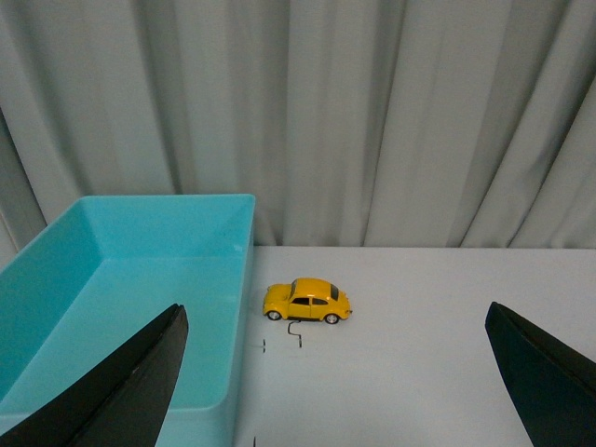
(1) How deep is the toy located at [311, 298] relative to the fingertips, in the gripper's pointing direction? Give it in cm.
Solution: 25.9 centimetres
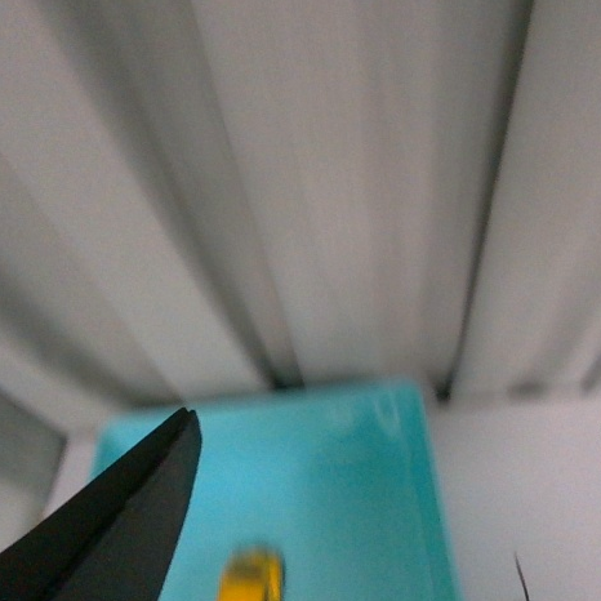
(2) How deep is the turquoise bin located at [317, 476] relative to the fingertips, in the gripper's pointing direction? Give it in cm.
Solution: 23.0 centimetres
